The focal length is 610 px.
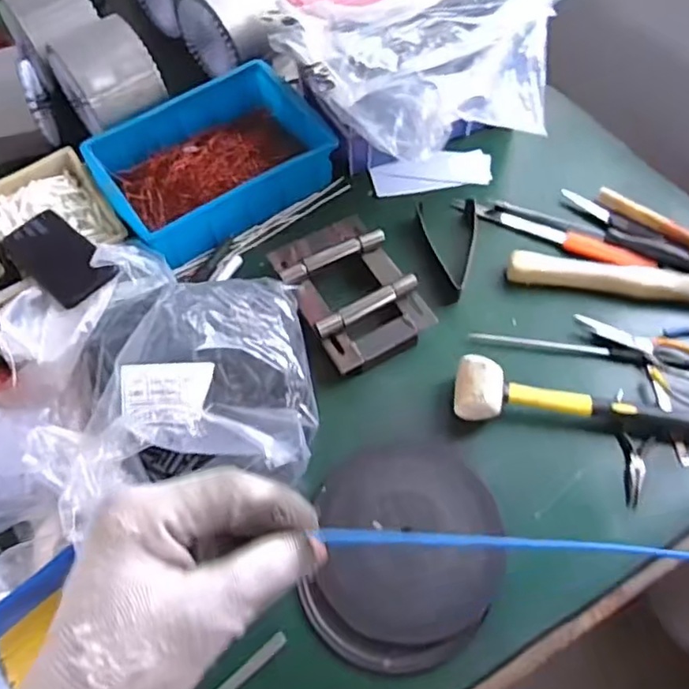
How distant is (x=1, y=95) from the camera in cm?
80.8

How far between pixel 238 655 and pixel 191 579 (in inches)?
17.45

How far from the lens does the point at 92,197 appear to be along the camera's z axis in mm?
814

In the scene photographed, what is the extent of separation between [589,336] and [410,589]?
1.223 feet

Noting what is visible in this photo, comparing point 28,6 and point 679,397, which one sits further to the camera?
point 28,6

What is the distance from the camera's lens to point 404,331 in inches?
28.93

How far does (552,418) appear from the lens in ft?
2.267

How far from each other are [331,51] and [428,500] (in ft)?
1.561

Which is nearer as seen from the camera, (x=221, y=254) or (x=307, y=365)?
(x=307, y=365)

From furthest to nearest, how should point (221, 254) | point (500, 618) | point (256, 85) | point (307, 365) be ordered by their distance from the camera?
point (256, 85), point (221, 254), point (307, 365), point (500, 618)

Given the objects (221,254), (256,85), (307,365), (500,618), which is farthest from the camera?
(256,85)

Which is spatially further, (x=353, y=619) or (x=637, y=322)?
(x=637, y=322)

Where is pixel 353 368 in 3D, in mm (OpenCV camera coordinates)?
(10, 28, 716)

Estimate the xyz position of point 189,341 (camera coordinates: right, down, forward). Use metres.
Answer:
(-0.167, -0.003, 0.654)

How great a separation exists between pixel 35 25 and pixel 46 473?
2.198 ft

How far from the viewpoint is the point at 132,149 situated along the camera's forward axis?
0.857 m

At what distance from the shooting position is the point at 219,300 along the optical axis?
68.8 centimetres

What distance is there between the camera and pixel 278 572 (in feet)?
0.731

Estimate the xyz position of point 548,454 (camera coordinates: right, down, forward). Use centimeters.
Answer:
(22.4, 12.1, 67.5)

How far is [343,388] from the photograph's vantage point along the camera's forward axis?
722 mm

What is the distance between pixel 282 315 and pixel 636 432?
1.372ft

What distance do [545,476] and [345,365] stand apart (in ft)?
0.830

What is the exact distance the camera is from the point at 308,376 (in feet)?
2.258
